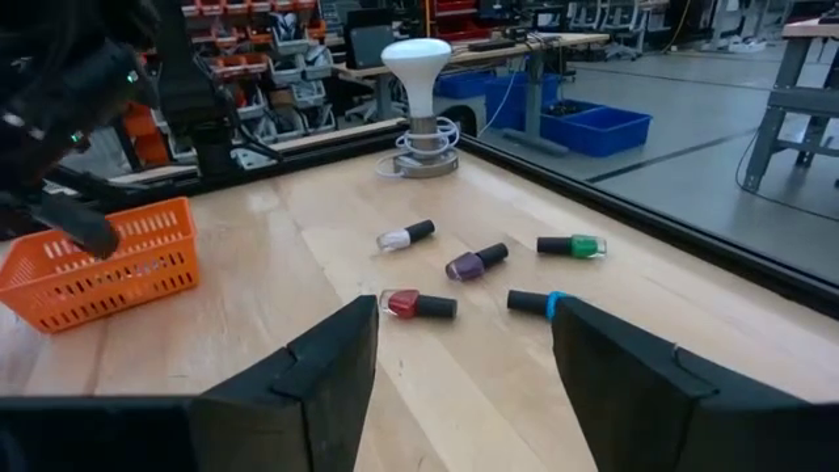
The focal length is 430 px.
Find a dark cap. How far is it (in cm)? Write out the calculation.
Position in the image: (433, 307)
Opposite edges: (416, 305), (457, 309)
Size in the image = √((457 − 416)² + (309 − 305)²) = 41 px
Real size ≈ 3.2 cm
Depth = focal length × real size / size in the image = 430 × 3.2 / 41 = 33.6 cm
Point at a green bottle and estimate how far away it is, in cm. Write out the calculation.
Position in the image: (581, 247)
Opposite edges: (538, 246), (606, 246)
Size in the image = 606 − 538 = 68 px
Real size ≈ 6.1 cm
Depth = focal length × real size / size in the image = 430 × 6.1 / 68 = 38.6 cm
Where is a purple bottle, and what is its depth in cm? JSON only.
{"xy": [467, 268], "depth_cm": 37.5}
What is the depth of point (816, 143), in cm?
237.7
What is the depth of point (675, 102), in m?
3.87
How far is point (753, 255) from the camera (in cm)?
35.3
